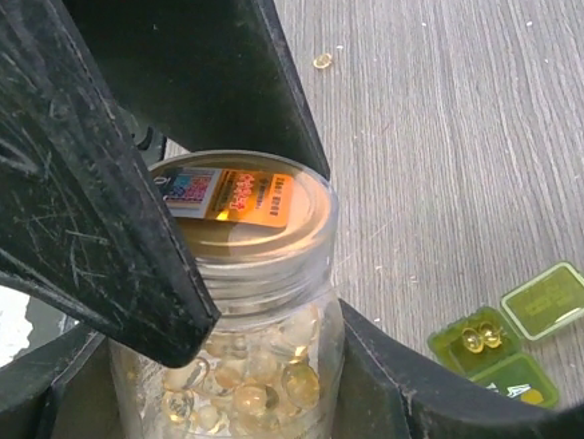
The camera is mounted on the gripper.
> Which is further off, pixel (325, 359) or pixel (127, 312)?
Pixel (325, 359).
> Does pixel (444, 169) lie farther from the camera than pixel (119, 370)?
Yes.
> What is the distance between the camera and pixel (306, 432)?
0.105 meters.
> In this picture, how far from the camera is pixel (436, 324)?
0.314 meters.
